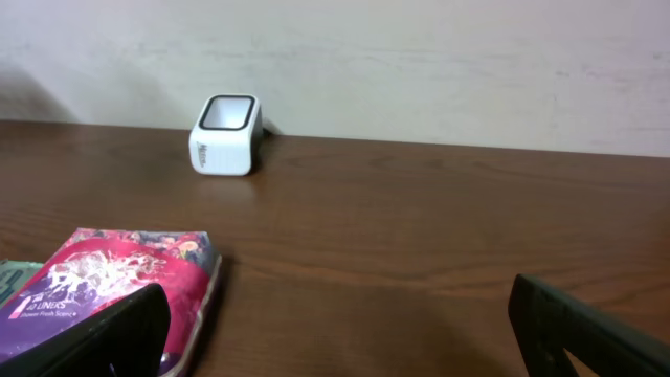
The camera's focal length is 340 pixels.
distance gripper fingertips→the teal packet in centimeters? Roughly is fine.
32 centimeters.
